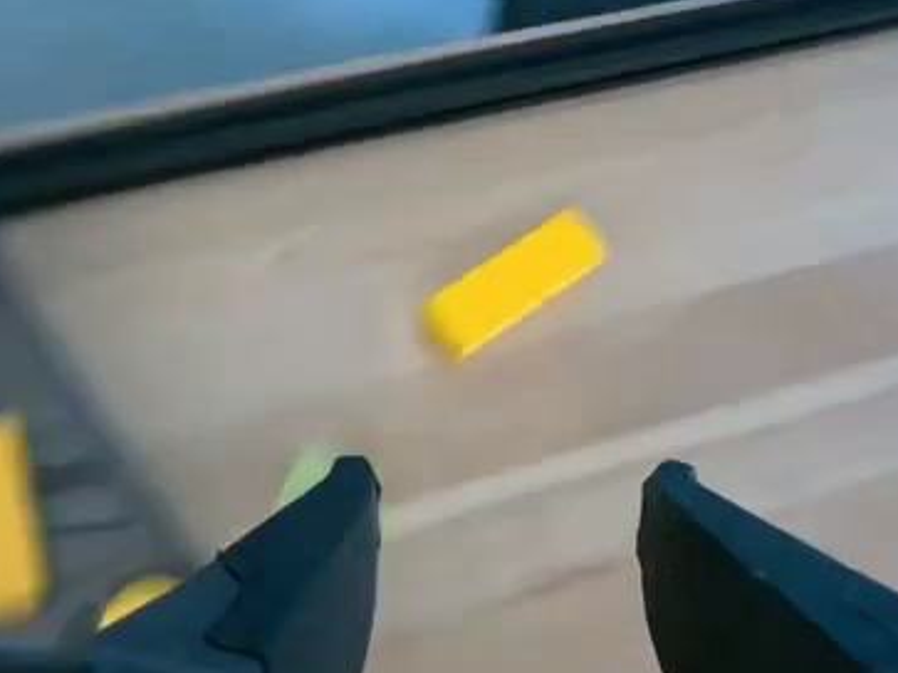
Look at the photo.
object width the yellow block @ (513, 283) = 3 centimetres.
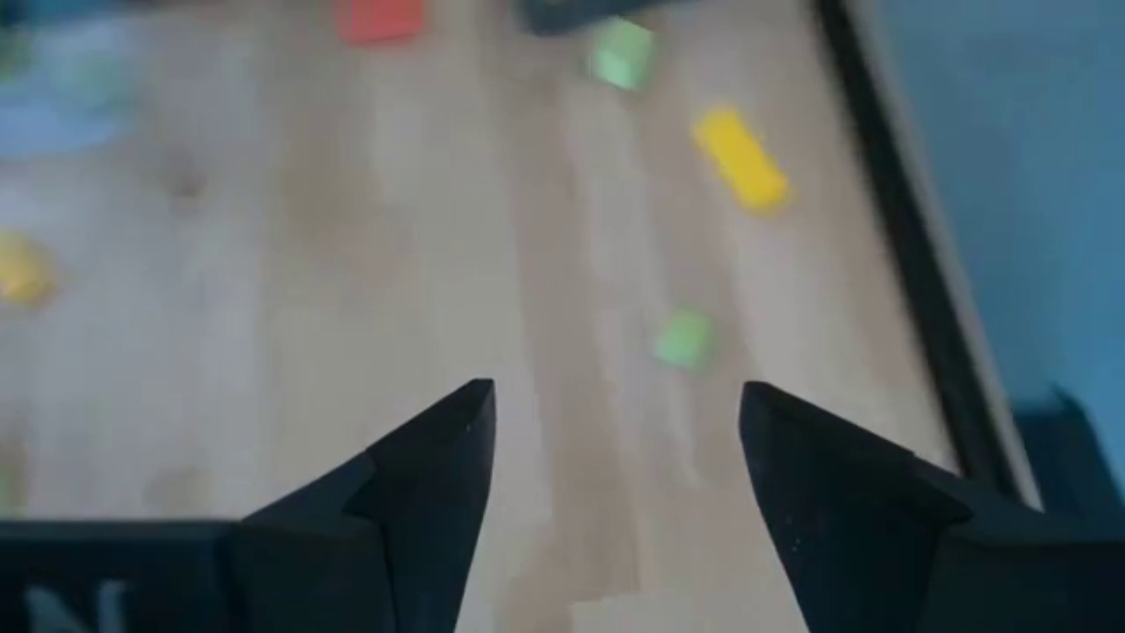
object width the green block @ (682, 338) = 3 centimetres.
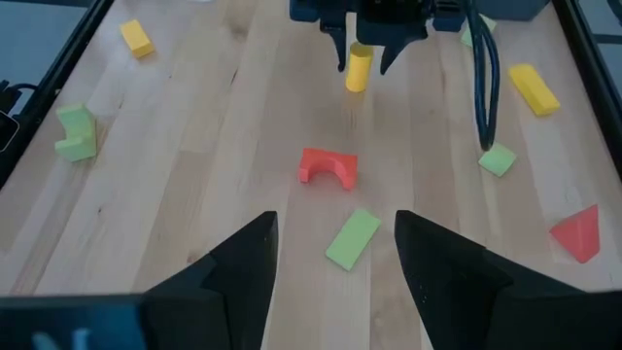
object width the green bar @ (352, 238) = 3 centimetres.
